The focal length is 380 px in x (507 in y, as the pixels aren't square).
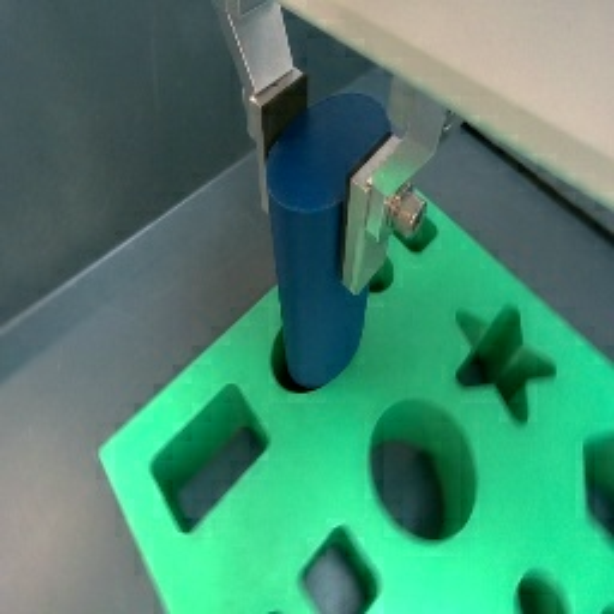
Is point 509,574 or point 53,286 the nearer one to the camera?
point 509,574

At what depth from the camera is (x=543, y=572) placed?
164mm

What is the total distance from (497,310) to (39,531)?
0.940 ft

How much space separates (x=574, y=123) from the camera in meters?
0.06

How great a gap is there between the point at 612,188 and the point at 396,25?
45mm

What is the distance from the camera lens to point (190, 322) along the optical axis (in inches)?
10.87

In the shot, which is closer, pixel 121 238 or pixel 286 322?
pixel 286 322

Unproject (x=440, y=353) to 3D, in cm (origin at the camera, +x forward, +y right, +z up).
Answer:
(21.0, 7.9, -2.0)

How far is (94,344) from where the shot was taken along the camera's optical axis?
268 mm

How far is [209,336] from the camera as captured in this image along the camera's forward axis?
0.888 ft

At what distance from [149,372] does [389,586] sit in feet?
0.60

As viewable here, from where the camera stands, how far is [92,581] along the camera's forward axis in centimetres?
20.6

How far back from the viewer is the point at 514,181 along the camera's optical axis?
0.34 m

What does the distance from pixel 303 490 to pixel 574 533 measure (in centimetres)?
12.5

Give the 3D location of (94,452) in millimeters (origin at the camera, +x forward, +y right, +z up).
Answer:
(236, -130, -69)

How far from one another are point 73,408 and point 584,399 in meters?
0.31

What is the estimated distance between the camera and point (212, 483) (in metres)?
0.23

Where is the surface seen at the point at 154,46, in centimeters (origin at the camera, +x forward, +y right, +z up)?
(26.8, -10.5, 14.1)

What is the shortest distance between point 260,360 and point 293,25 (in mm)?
244

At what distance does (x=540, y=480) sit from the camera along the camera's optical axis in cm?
18.0

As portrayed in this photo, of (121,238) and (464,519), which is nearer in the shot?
(464,519)

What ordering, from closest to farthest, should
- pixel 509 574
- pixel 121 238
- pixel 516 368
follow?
pixel 509 574
pixel 516 368
pixel 121 238

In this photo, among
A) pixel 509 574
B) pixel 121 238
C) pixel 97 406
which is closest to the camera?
pixel 509 574
